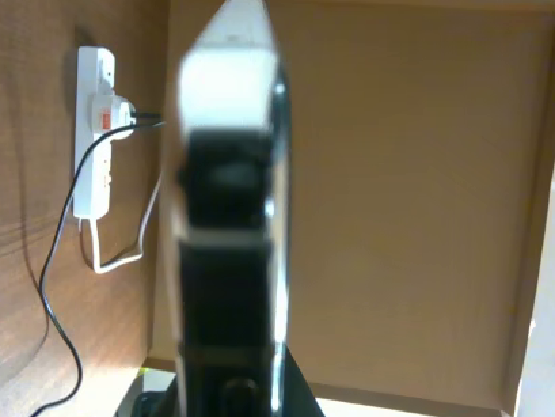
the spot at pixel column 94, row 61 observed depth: 19.3 inches
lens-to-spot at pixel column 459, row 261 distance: 37.1 inches
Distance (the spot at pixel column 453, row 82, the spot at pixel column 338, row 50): 9.2 inches
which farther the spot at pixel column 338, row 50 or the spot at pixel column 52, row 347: the spot at pixel column 338, row 50
